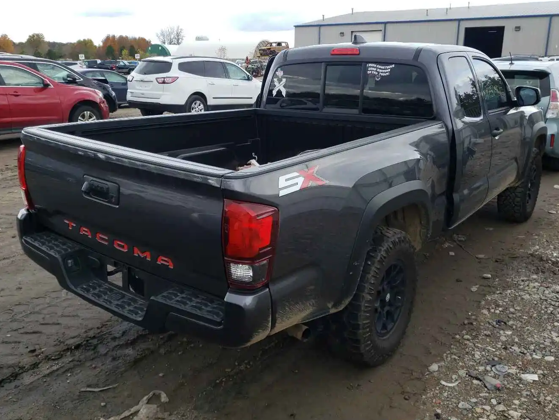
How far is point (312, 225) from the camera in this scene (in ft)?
8.14

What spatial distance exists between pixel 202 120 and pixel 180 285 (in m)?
2.07

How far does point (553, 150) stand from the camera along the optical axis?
773 centimetres

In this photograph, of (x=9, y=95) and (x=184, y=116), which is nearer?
(x=184, y=116)

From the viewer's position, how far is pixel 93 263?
10.0 ft

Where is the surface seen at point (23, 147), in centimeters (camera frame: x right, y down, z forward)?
(-161, -39, 325)

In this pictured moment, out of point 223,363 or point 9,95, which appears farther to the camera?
point 9,95

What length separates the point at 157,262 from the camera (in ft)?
8.52

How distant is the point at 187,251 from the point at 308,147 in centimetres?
231

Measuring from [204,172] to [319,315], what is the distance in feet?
3.18

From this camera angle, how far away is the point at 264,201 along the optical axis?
2.23 meters

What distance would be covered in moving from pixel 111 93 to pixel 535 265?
12.3m

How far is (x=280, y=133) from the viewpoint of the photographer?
15.3 ft

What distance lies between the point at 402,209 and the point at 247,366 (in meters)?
1.45

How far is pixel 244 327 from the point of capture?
2.27m

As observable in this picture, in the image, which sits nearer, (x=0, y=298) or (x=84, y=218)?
(x=84, y=218)

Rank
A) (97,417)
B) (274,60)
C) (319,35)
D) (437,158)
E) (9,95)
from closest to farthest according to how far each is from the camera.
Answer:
(97,417) < (437,158) < (274,60) < (9,95) < (319,35)

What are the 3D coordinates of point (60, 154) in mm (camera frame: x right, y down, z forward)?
(-1242, -317, 2930)

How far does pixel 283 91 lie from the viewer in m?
4.63

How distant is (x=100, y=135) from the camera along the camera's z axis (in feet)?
11.9

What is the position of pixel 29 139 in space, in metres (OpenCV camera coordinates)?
(-1.53, -0.43, 3.16)

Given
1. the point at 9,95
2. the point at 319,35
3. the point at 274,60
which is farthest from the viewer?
the point at 319,35

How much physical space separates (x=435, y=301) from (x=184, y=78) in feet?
35.8
